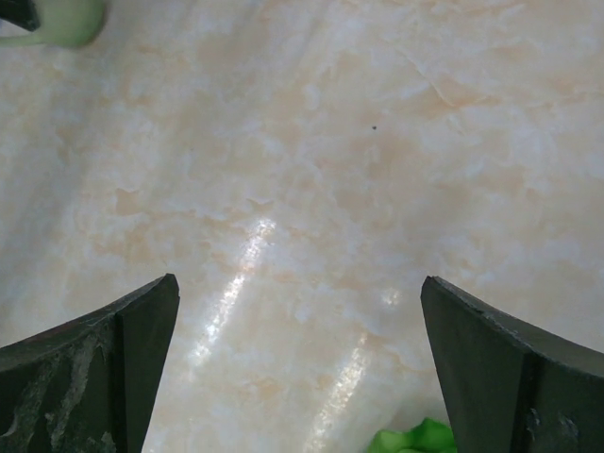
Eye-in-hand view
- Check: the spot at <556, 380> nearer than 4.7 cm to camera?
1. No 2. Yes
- 1.
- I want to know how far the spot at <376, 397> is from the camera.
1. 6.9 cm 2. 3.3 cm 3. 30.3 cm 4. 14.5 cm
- 3.
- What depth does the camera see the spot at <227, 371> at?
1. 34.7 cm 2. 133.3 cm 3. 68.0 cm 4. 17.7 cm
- 1.
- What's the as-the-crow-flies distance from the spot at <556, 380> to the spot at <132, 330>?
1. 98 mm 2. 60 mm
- 1.
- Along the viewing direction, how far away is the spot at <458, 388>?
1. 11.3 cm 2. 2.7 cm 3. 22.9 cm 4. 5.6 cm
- 1.
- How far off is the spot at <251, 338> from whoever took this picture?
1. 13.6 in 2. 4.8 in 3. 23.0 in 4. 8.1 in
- 1.
